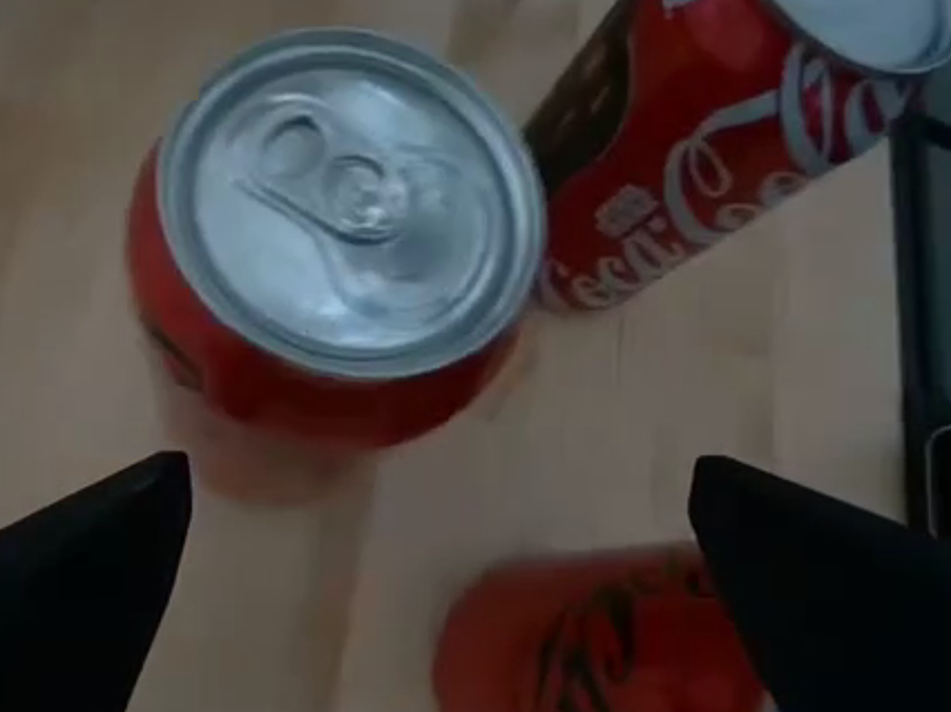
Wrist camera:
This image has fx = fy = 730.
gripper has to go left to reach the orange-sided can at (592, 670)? no
